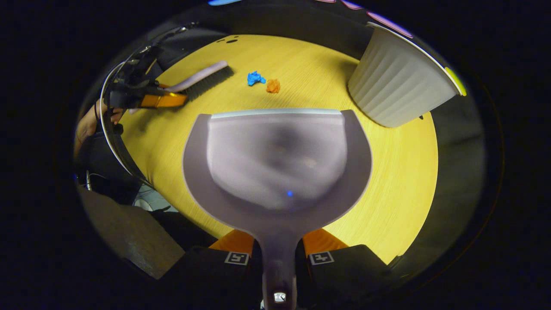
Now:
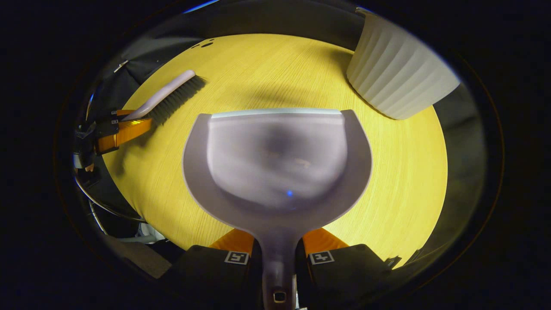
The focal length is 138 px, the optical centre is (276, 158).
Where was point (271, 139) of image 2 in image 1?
moved
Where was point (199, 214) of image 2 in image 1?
hidden
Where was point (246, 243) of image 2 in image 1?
on the gripper
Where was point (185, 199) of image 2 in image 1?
hidden
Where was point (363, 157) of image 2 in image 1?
on the gripper
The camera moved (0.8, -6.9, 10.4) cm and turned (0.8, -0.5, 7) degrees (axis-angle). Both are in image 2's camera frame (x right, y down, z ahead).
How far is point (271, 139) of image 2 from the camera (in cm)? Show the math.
In image 1: it moved, so can't triangulate
Depth: about 16.5 cm
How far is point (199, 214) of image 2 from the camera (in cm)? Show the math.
In image 1: hidden, so can't triangulate
Depth: about 15.6 cm
